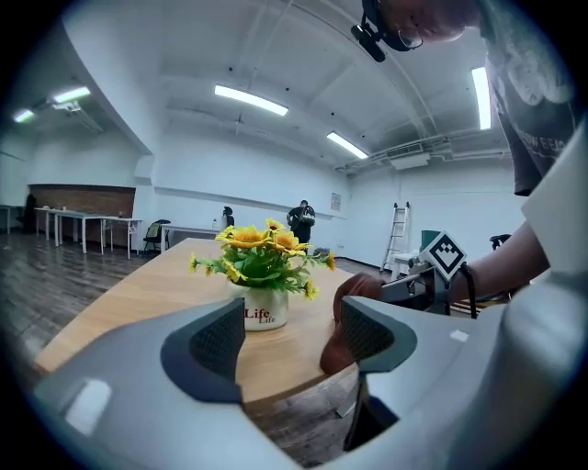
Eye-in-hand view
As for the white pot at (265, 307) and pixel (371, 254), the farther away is pixel (371, 254).
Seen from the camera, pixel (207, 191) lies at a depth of 275cm.
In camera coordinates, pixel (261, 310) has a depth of 19cm.
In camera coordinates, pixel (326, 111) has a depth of 237cm.
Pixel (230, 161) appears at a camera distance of 287cm.
